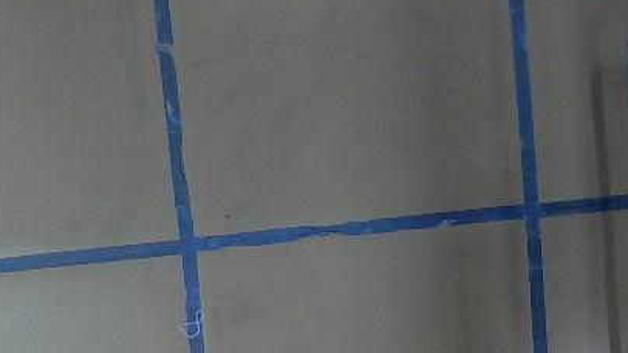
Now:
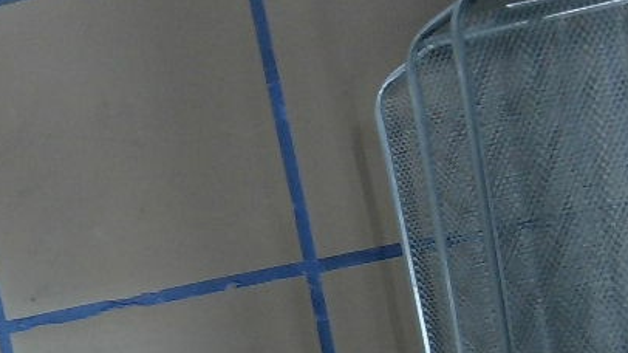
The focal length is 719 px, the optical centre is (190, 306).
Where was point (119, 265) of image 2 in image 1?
[327, 188]
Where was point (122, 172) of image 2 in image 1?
[343, 85]
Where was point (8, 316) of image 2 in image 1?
[197, 232]
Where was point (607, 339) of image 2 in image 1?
out of view
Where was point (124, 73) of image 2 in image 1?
out of view
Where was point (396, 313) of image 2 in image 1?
[613, 270]
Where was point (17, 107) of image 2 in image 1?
out of view
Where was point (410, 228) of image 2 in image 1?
out of view
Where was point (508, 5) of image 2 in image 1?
out of view
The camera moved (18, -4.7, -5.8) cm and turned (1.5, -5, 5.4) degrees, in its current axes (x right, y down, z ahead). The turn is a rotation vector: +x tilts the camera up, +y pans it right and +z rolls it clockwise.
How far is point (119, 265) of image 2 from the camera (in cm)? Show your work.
Same point in image 1: (327, 188)
Lens distortion: small
Corrected for the turn = (327, 188) rotated by (-1.5, 5, -5.4) degrees = (381, 190)
Disparity in x = 381 - 119 = 262 px
Pixels from centre = 381 - 190 = 191 px
Depth = (focal length × move right - pixels from centre × move ahead) / disparity = (719 × 18 - 191 × (-5.8)) / 262 = (12942 - (-1107.8)) / 262 = 14049.8 / 262 = 53.6 cm
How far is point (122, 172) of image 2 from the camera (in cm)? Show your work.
Same point in image 1: (343, 85)
Lens distortion: small
Corrected for the turn = (343, 85) rotated by (-1.5, 5, -5.4) degrees = (387, 84)
Disparity in x = 387 - 122 = 265 px
Pixels from centre = 387 - 190 = 197 px
Depth = (focal length × move right - pixels from centre × move ahead) / disparity = (719 × 18 - 197 × (-5.8)) / 265 = (12942 - (-1142.6)) / 265 = 14084.6 / 265 = 53.1 cm
